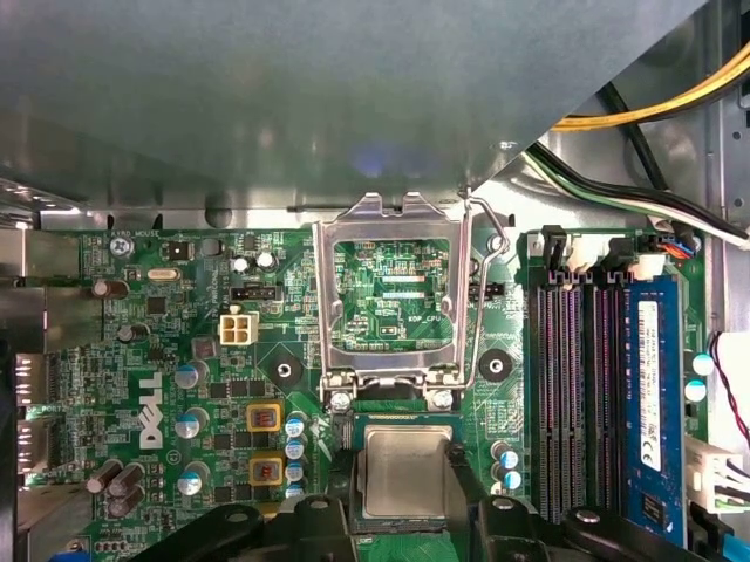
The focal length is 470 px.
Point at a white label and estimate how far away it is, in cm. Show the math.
Location: (647, 307)
Edge pixels: (647, 301), (651, 467)
Size in pixels = sqrt((651 - 647)^2 + (467 - 301)^2) = 166 px
Physical size: about 5.4 cm
Distance from the camera = focal length * physical size / size in pixels = 470 * 5.4 / 166 = 15.3 cm
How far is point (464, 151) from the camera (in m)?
0.104
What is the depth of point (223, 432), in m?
0.163
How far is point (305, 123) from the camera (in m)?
0.086
